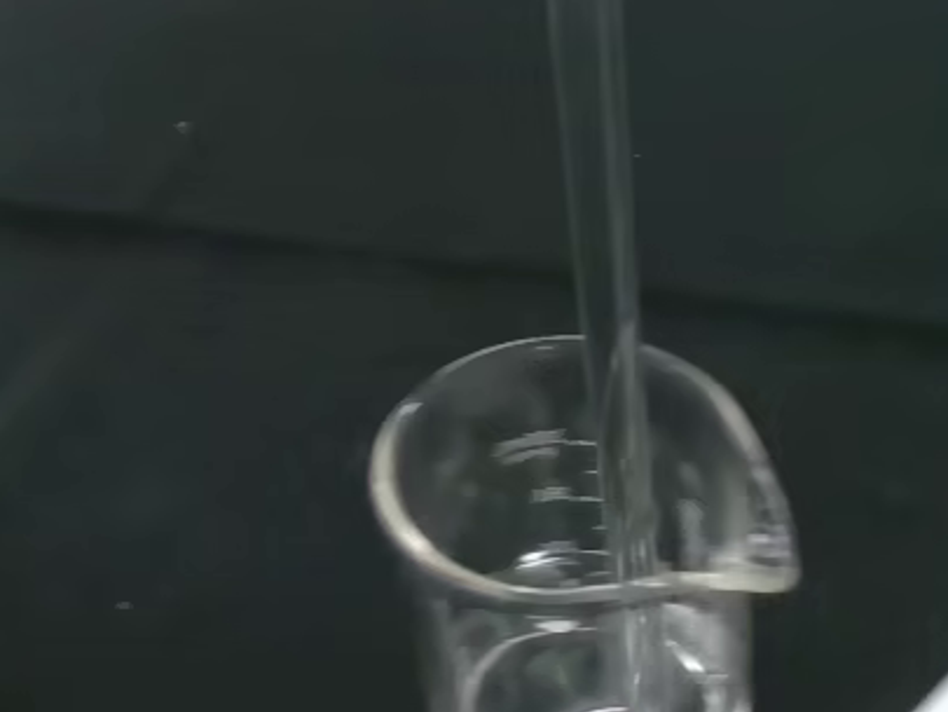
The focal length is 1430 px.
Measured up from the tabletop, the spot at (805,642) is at 0.0 centimetres.
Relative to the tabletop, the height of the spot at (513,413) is 8.5 centimetres.
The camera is 28.4 centimetres above the tabletop.
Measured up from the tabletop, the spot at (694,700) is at 3.1 centimetres.
